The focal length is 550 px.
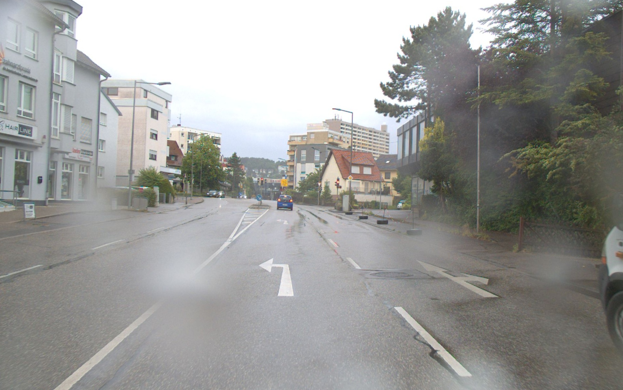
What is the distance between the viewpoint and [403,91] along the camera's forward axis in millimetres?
34064

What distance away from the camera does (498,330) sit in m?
6.38

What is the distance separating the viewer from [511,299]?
8080 millimetres

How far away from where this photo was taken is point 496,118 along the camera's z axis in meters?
21.1

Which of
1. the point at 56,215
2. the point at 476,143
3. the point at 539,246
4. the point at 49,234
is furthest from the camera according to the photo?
the point at 56,215

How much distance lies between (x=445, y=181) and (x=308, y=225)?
10.5 meters

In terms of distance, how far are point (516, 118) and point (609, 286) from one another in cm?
1517

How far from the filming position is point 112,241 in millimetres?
16078

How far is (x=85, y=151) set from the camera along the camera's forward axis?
39.2m

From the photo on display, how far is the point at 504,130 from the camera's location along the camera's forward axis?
819 inches

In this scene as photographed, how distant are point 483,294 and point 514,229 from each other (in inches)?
578

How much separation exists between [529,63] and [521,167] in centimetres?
381

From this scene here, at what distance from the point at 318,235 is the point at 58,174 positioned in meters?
23.6

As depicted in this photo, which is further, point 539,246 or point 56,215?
point 56,215

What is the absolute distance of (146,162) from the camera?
75.3m

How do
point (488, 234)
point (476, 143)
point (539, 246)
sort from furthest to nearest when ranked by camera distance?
1. point (476, 143)
2. point (488, 234)
3. point (539, 246)

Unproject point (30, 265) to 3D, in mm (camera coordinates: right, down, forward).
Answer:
(-5629, 1353, 11063)

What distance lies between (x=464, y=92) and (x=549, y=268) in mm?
12245

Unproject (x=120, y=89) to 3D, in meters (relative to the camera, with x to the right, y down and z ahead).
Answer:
(-26.88, -14.14, 77.31)

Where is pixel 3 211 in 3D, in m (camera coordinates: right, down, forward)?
(-13.85, 0.69, 24.81)

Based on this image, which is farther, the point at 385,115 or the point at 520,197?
the point at 385,115

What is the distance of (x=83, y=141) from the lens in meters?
39.3

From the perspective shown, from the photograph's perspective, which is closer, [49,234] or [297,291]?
[297,291]
